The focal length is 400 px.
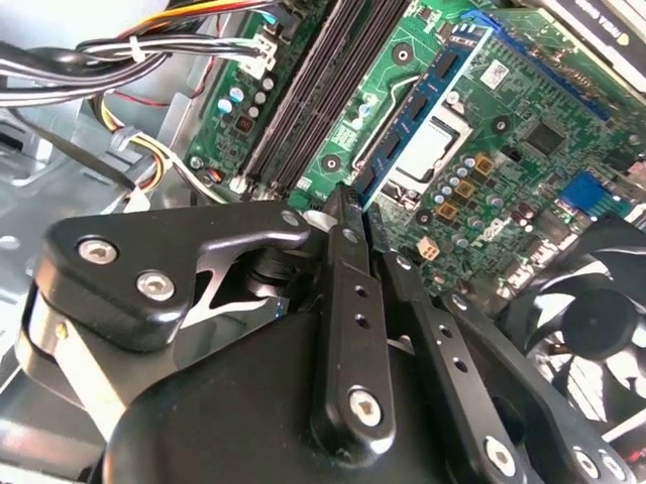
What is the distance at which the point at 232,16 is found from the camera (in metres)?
0.22

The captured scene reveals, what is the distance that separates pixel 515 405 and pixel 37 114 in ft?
0.70

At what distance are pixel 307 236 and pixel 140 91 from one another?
0.19m

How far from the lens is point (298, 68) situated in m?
0.22

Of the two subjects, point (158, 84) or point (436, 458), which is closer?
point (436, 458)

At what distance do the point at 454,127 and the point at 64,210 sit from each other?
20.7 centimetres

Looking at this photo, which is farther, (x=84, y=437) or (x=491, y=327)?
(x=84, y=437)

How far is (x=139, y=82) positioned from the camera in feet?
0.79

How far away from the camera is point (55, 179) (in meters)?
0.18

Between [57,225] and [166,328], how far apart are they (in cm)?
2.9

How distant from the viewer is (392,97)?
22.9cm

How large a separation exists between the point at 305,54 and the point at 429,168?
3.97 inches

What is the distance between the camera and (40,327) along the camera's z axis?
3.01 inches

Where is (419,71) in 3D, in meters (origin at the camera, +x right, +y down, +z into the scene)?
(0.055, -0.095, 0.226)

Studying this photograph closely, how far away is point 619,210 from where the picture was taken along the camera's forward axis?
241mm

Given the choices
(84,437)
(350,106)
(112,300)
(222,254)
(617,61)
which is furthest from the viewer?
(350,106)

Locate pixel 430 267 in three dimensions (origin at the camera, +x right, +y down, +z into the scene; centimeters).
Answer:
(8.0, 2.1, 29.3)

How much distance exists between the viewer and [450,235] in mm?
281

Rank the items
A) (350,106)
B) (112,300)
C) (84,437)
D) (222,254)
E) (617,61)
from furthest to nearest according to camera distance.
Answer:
(350,106)
(84,437)
(617,61)
(222,254)
(112,300)

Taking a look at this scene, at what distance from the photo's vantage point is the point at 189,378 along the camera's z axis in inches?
2.56

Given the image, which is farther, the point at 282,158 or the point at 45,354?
the point at 282,158

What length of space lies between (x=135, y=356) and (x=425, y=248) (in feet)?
0.77

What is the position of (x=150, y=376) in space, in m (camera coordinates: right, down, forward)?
(-0.030, 0.024, 0.070)
